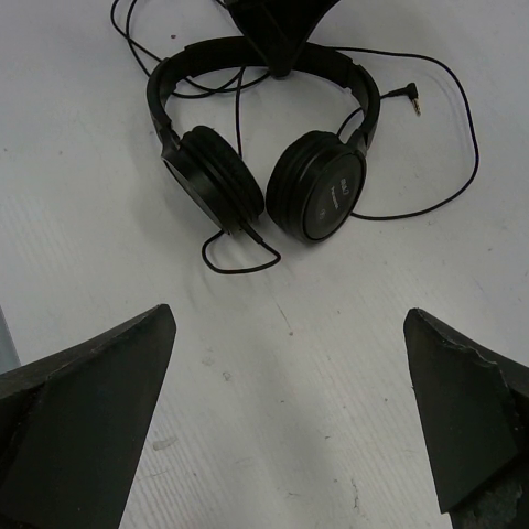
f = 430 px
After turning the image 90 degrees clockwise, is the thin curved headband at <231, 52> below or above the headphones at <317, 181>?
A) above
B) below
A
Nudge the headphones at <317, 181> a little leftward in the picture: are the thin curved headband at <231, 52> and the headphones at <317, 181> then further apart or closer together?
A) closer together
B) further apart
A
